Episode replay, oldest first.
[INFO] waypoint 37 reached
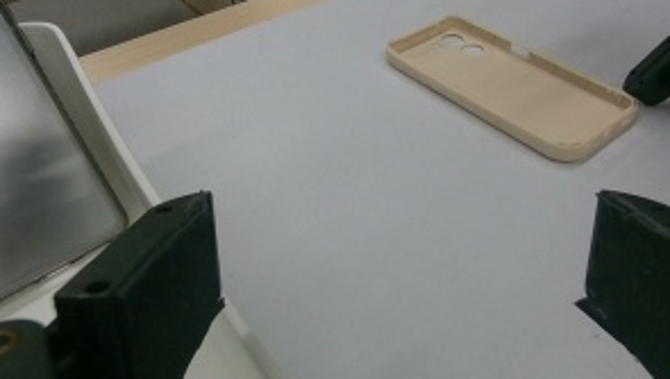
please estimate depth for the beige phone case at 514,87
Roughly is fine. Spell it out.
Thirty-four centimetres.
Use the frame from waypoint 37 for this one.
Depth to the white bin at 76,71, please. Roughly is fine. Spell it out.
Twenty centimetres.
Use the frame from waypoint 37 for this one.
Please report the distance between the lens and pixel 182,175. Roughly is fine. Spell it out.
Thirty centimetres.
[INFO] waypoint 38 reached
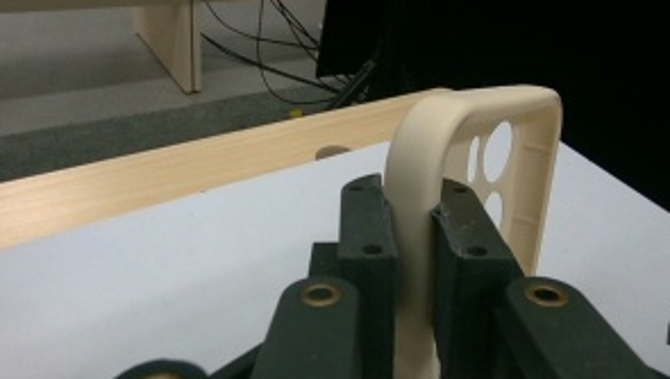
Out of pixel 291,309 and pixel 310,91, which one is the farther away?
Pixel 310,91.
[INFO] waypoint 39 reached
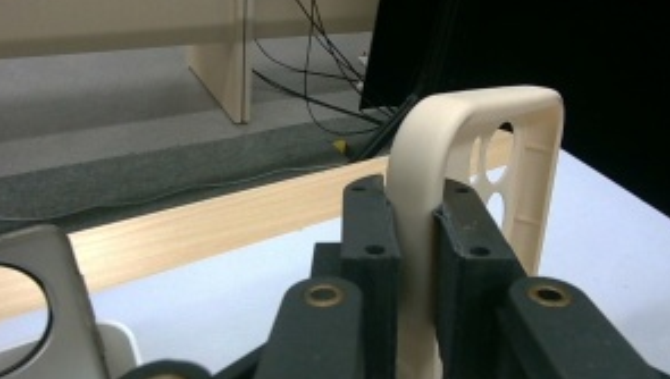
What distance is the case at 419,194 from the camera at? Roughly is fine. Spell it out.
Nine centimetres.
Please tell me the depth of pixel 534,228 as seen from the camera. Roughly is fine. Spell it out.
Eighteen centimetres.
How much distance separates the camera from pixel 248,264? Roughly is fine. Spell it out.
Forty-two centimetres.
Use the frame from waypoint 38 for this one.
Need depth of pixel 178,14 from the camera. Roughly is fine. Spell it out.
One hundred sixty-three centimetres.
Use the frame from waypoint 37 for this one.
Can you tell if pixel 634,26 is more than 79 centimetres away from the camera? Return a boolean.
False
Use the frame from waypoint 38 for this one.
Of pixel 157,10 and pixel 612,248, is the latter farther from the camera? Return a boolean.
False
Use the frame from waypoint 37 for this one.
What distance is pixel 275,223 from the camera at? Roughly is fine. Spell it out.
Twenty-seven centimetres.
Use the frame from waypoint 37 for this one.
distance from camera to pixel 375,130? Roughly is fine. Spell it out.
Thirty-two centimetres.
